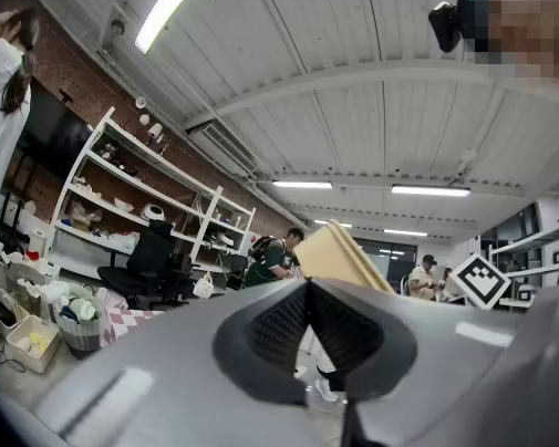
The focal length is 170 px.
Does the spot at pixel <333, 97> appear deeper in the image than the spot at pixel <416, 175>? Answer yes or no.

No

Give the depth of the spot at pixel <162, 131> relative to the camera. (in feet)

7.6

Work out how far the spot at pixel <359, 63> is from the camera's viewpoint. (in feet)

3.1

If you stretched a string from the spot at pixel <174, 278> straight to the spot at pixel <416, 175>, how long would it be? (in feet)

12.2

